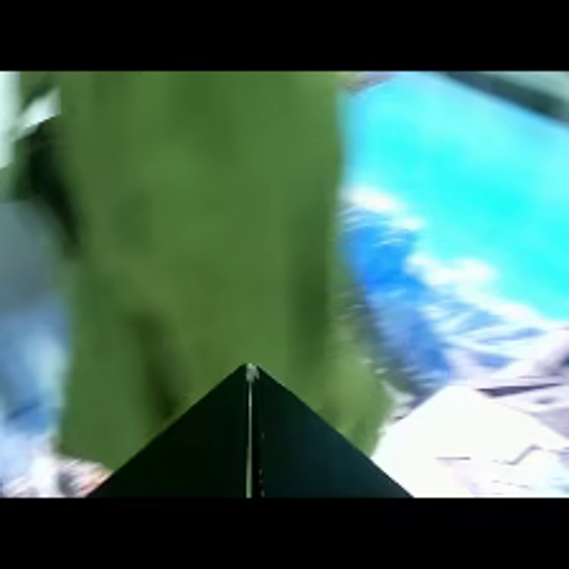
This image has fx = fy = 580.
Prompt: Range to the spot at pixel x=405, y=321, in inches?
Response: 25.3 inches.

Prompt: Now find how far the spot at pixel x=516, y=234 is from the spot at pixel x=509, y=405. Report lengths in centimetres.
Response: 27.1 centimetres.

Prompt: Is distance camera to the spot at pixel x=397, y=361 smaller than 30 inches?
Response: Yep.

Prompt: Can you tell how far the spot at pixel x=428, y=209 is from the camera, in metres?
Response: 0.788 metres.

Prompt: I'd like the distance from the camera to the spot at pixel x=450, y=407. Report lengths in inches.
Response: 21.7 inches.

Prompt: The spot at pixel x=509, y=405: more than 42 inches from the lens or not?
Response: Nope.

